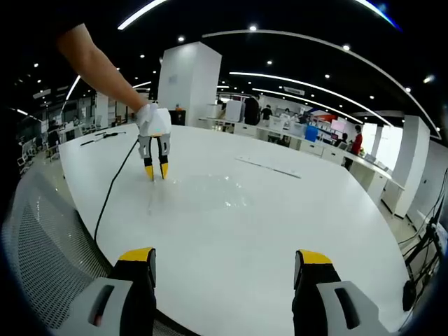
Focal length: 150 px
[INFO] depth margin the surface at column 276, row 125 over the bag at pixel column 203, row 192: 73.9 in
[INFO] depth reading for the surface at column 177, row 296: 5.5 in
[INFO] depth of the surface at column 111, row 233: 8.0 in
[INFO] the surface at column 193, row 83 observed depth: 92.5 in
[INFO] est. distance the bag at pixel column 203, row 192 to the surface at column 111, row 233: 9.5 in
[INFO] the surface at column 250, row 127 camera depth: 93.8 in
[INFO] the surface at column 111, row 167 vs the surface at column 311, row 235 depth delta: 6.8 in
